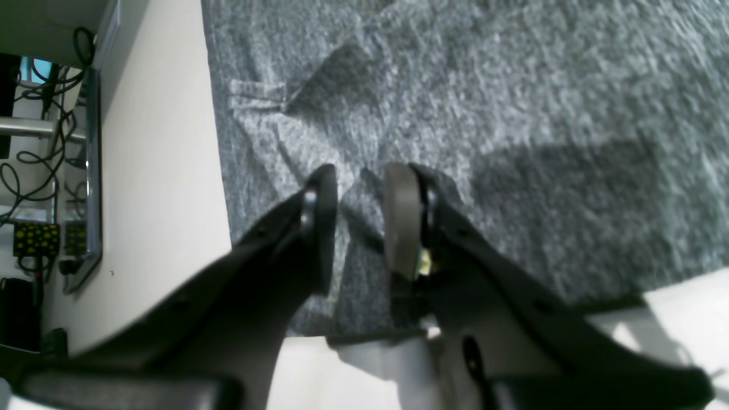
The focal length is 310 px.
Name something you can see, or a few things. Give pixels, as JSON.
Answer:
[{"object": "cloth", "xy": [513, 85]}]

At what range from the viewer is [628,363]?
4.7 cm

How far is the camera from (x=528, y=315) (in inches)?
2.27
